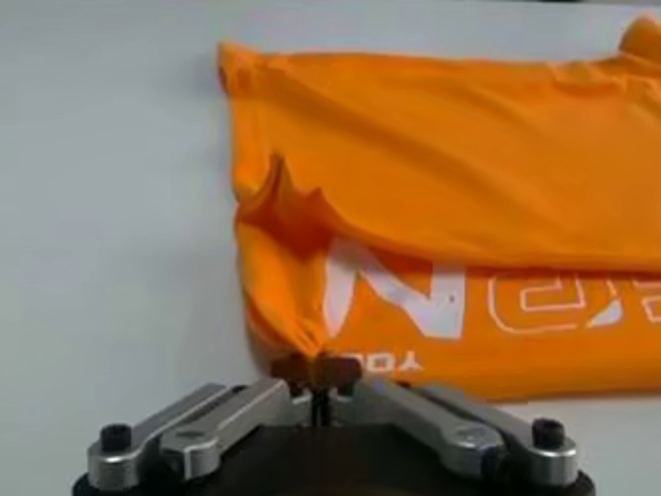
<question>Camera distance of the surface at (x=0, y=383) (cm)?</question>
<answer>Approximately 21.2 cm.</answer>
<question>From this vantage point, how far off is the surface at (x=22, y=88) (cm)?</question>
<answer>Approximately 39.3 cm.</answer>
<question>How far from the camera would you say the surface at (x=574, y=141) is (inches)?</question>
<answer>Approximately 15.5 in.</answer>
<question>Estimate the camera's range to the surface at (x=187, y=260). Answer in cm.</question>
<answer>Approximately 27.5 cm.</answer>
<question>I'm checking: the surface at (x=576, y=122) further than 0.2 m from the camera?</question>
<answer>Yep.</answer>
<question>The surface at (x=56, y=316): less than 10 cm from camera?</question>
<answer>Nope.</answer>
